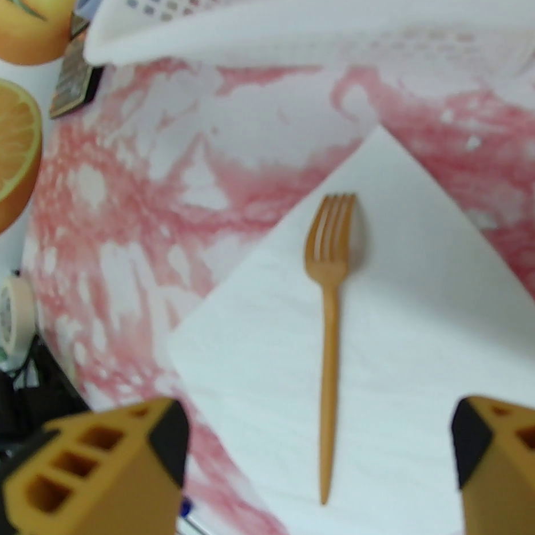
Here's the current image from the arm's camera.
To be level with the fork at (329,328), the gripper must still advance 89 mm.
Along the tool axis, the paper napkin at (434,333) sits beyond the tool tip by 71 mm.
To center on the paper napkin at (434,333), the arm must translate right.
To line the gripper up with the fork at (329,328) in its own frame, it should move 2 mm right and 42 mm down.
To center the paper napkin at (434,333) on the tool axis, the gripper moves 50 mm right and 31 mm down.
